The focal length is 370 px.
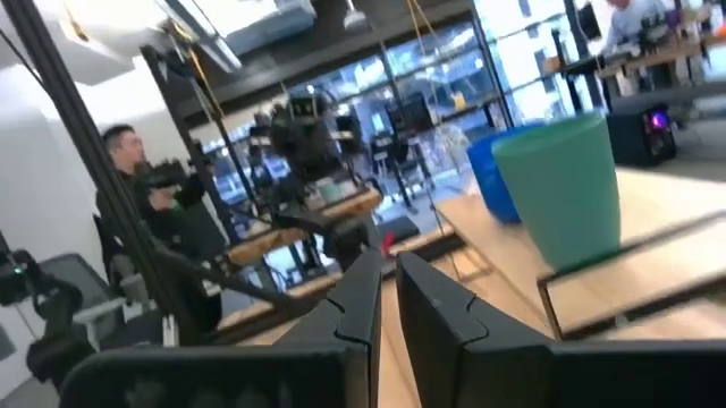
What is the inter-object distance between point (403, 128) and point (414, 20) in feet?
3.79

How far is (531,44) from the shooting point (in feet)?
12.90

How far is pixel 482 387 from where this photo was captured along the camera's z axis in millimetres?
55

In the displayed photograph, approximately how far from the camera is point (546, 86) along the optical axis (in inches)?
156.81

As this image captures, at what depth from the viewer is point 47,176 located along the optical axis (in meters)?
2.75

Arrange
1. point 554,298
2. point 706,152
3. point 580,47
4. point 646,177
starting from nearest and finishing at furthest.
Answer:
point 554,298, point 646,177, point 706,152, point 580,47

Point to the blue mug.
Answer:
[488, 170]

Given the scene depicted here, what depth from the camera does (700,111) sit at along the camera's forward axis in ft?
10.06

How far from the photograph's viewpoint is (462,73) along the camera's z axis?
406.9 centimetres

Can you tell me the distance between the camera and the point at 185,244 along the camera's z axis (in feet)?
6.00

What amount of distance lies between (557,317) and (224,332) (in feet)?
2.34

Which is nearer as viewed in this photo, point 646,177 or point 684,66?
point 646,177

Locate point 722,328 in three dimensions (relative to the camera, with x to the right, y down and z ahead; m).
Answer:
(0.346, 0.121, 0.351)

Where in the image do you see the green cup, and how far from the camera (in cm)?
[562, 187], 24.4 cm

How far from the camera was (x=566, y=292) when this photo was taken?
0.25 meters

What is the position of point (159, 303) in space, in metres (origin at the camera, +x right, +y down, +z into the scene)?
(-0.392, 0.195, 0.711)

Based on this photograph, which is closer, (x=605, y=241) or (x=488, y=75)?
(x=605, y=241)

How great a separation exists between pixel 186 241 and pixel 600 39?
12.857ft

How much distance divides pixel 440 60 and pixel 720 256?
165.42 inches
